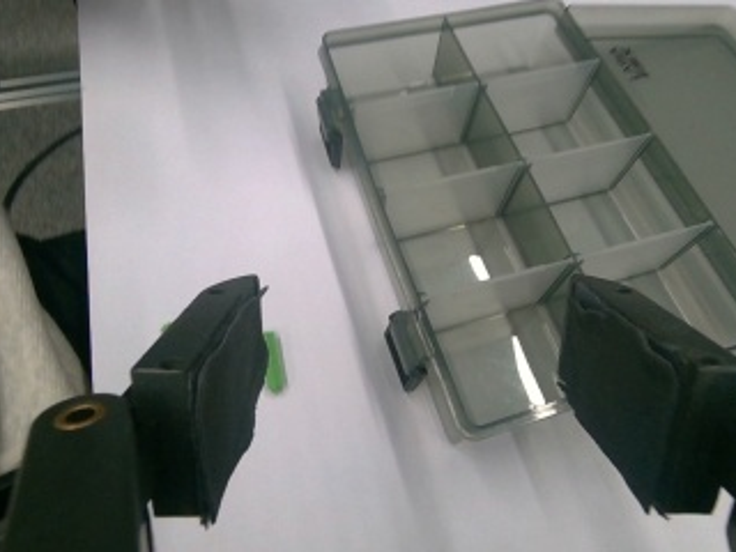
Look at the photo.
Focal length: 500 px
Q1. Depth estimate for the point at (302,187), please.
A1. It's 0.253 m away.

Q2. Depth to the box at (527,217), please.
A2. I'd say 0.220 m.

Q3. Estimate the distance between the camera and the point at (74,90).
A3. Around 1.137 m.

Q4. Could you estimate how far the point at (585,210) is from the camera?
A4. That's 0.252 m.

